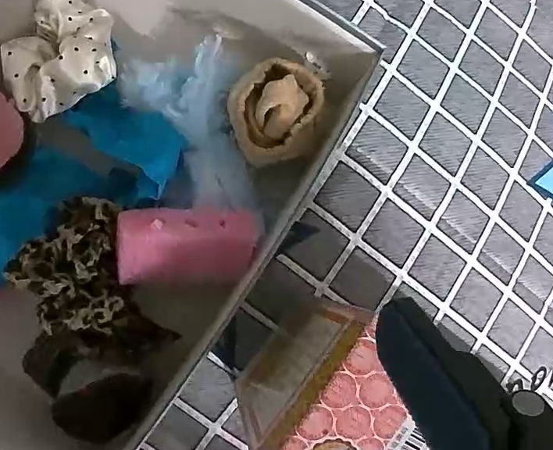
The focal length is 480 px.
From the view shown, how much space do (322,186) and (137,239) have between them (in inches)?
5.52

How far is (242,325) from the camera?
307mm

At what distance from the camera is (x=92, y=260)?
0.23 m

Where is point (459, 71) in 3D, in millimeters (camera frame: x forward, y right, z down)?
(343, 147, -112)

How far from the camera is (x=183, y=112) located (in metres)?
0.27

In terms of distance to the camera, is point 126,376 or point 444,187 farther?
point 444,187

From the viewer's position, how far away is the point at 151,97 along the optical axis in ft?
0.87

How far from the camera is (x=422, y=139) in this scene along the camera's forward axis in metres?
0.33

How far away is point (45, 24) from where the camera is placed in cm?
24.1

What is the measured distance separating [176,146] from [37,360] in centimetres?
14.9

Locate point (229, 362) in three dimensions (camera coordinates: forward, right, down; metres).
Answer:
(0.305, -0.028, 0.090)

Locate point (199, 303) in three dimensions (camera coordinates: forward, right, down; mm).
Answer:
(290, -46, 48)

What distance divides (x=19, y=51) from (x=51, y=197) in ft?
0.28

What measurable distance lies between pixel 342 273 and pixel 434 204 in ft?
0.27

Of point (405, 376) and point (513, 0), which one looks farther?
point (513, 0)

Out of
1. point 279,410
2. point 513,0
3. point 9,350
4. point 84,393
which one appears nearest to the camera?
point 279,410

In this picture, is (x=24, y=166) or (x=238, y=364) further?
(x=238, y=364)

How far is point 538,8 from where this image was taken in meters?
0.36

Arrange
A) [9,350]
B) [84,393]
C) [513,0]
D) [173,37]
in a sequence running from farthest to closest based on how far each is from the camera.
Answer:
[513,0] → [173,37] → [9,350] → [84,393]

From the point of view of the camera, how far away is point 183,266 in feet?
0.79

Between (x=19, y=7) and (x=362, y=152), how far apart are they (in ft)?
0.79

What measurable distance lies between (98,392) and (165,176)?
119mm

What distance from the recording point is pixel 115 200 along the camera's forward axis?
248 mm
